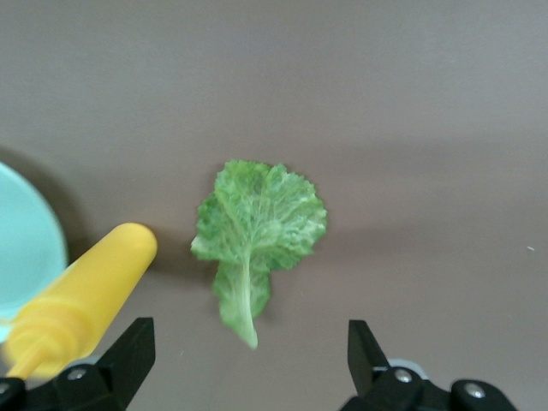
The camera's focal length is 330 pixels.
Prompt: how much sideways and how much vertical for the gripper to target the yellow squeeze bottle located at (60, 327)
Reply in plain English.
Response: Move 4.2 inches to the left and 0.3 inches down to align with the yellow squeeze bottle located at (60, 327).

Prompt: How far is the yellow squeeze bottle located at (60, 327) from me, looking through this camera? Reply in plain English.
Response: I'd say 7.1 inches.

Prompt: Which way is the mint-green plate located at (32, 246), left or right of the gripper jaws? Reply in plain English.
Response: I'd say left.

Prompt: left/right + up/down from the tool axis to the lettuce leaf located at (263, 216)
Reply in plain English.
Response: Jog 0.0 inches to the right and 1.4 inches up.

